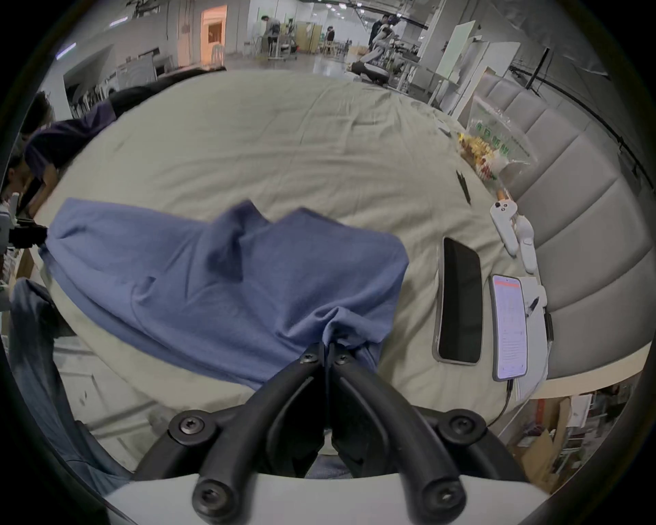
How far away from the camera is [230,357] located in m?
0.142

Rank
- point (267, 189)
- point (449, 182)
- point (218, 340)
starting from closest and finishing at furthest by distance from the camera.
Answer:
point (218, 340) < point (267, 189) < point (449, 182)

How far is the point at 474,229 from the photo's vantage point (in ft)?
0.908

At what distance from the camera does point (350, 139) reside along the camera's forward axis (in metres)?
0.318

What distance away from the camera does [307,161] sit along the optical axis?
0.266 meters

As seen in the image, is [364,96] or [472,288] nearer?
[472,288]

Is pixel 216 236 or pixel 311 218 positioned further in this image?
pixel 311 218

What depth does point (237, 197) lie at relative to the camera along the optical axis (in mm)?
217

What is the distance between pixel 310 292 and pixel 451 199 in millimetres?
309

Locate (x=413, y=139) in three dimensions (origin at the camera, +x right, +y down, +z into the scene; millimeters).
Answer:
(207, -298, 381)

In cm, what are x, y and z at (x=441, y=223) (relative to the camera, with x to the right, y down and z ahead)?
(17.4, -6.1, 26.2)

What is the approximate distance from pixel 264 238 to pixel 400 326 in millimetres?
168

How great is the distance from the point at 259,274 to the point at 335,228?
95 millimetres

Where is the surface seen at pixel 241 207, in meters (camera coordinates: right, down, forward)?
(-0.097, -0.062, 0.198)

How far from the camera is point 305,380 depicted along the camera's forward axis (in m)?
0.072

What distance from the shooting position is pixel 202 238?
0.569 feet

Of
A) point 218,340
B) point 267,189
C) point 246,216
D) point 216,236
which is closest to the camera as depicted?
point 218,340

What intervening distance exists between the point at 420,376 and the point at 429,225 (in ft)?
0.656

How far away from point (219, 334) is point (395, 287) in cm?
16.2

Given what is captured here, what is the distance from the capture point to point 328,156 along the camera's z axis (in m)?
0.281

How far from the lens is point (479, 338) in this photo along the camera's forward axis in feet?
0.609

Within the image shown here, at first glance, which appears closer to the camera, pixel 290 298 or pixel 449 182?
pixel 290 298

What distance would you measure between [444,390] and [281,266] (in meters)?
0.222
